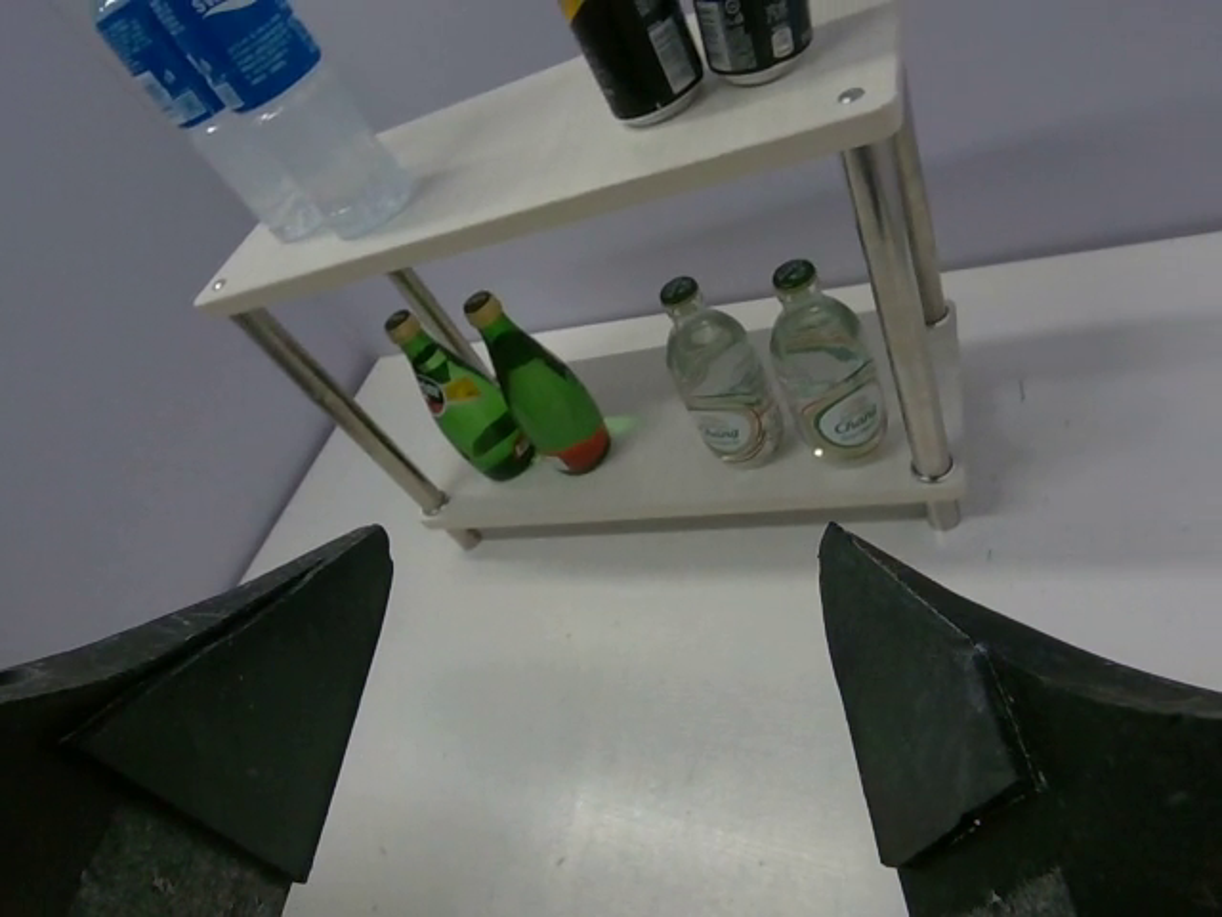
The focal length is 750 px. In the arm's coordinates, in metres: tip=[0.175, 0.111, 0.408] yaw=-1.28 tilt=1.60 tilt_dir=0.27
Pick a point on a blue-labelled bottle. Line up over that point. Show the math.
Blue-labelled bottle: pixel (260, 58)
Where the gripper would land: below the image
Gap right in the image ≈ -0.199 m
Gap up in the image ≈ 0.355 m
Image right, in the arm's axes = (cos(yaw), sin(yaw)) = (cos(-1.28), sin(-1.28)) = (0.287, -0.958)
Image up, in the arm's axes = (-sin(yaw), cos(yaw)) = (0.958, 0.287)
Move = gap right × image right + gap up × image up = -0.199 × (0.287, -0.958) + 0.355 × (0.958, 0.287) = (0.283, 0.293) m
Goal = tip + move = (0.175, 0.111) + (0.283, 0.293) = (0.458, 0.404) m
Distance to move = √(0.283² + 0.293²) = 0.407 m
Lined up already (within 0.02 m)? 0.407 ≥ 0.02, so no
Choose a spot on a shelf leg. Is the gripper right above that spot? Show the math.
Shelf leg: pixel (867, 163)
Where the gripper would land: below the image
Gap right in the image ≈ 0.088 m
Gap up in the image ≈ 0.259 m
Image right, in the arm's axes = (cos(yaw), sin(yaw)) = (cos(-1.28), sin(-1.28)) = (0.287, -0.958)
Image up, in the arm's axes = (-sin(yaw), cos(yaw)) = (0.958, 0.287)
Move = gap right × image right + gap up × image up = 0.088 × (0.287, -0.958) + 0.259 × (0.958, 0.287) = (0.273, -0.010) m
Goal = tip + move = (0.175, 0.111) + (0.273, -0.010) = (0.448, 0.101) m
Distance to move = √(0.273² + (-0.010)²) = 0.273 m
Lined up (within 0.02 m)? 0.273 ≥ 0.02, so no
